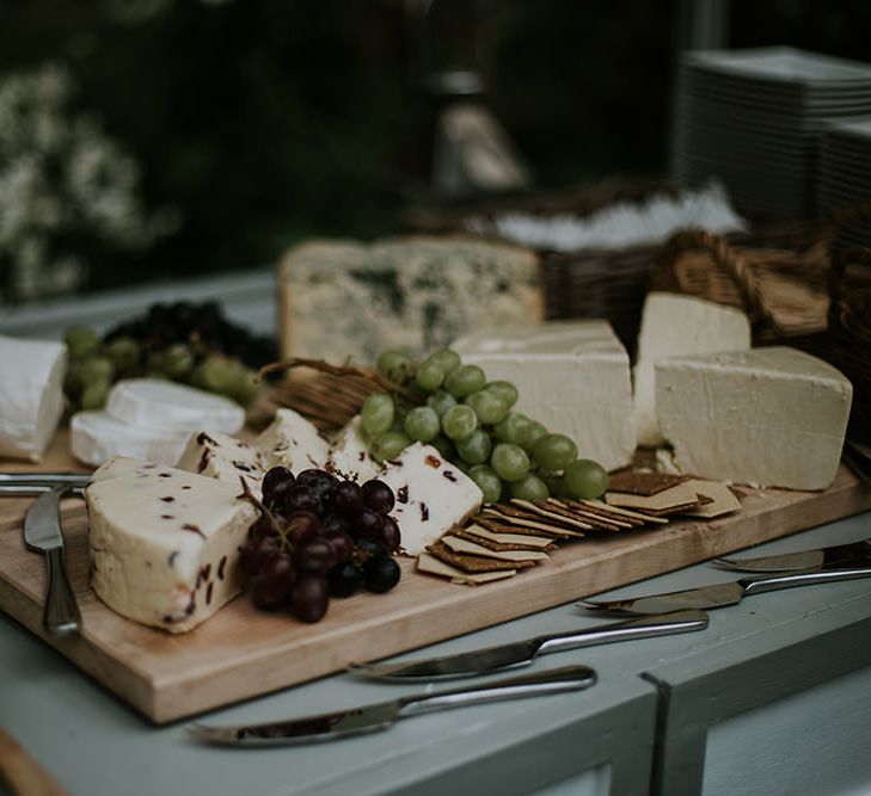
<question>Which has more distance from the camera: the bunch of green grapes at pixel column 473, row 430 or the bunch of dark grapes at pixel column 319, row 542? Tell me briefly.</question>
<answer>It's the bunch of green grapes.</answer>
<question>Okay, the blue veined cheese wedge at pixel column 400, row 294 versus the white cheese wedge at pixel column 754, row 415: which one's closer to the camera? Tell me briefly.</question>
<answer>The white cheese wedge, I think.</answer>
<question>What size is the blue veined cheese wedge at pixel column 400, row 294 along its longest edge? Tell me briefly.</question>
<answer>184 mm.</answer>
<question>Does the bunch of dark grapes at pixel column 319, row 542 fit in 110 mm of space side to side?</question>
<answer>Yes</answer>
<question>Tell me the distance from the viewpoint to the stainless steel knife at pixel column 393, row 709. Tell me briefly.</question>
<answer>Looks like 786 mm.</answer>
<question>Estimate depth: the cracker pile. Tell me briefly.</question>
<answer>Roughly 913 mm from the viewpoint.</answer>
